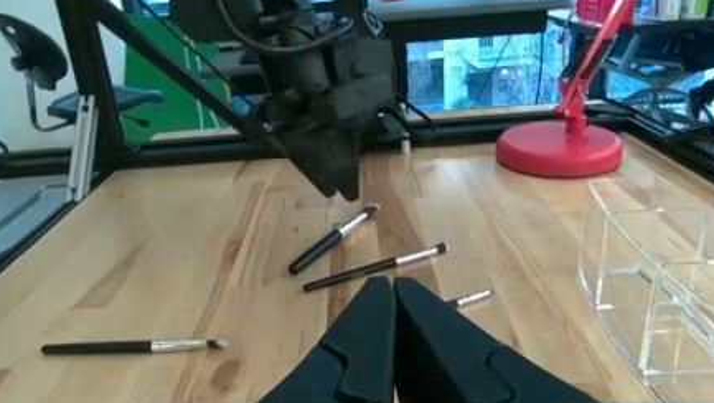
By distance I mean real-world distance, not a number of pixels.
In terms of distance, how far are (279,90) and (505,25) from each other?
810mm

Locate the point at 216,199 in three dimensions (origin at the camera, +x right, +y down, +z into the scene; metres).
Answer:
(-0.165, -0.003, 0.626)

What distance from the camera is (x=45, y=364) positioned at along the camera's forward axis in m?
0.367

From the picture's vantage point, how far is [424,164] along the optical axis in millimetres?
683

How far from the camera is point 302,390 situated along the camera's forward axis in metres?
0.062

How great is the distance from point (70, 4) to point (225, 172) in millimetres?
285

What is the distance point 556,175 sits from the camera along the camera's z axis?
0.611 metres

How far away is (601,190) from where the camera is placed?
0.574 metres

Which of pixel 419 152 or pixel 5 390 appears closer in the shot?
pixel 5 390

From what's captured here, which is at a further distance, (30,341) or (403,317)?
(30,341)

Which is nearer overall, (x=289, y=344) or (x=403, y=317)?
(x=403, y=317)

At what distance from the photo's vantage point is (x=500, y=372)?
0.221 feet

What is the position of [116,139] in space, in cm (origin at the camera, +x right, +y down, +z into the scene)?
(-32.8, -8.4, 72.1)

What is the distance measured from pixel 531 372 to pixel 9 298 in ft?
1.639

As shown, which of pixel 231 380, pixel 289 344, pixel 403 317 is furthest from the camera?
pixel 289 344

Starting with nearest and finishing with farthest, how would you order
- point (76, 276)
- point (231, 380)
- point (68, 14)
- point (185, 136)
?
point (231, 380) → point (76, 276) → point (68, 14) → point (185, 136)

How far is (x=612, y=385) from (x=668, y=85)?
9.637 feet

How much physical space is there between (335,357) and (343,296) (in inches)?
14.09

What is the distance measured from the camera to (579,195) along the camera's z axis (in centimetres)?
56.5

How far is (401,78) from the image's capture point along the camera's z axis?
44.11 inches

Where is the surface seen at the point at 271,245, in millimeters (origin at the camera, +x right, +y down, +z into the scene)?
(-82, 42, 512)

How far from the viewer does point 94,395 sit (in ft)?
1.098

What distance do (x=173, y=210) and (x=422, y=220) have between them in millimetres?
281
